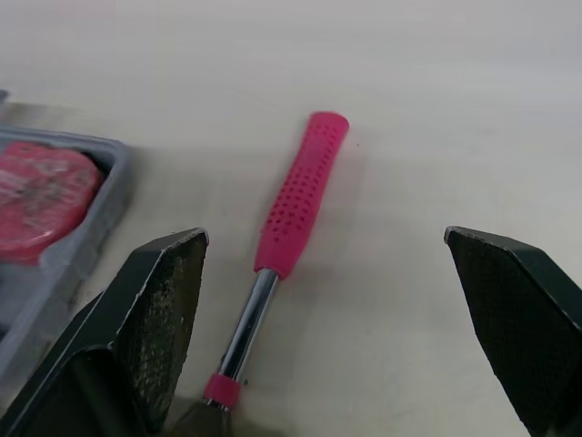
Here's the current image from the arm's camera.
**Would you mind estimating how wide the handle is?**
It measures about 20 mm.

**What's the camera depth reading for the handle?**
The handle sits about 159 mm away.

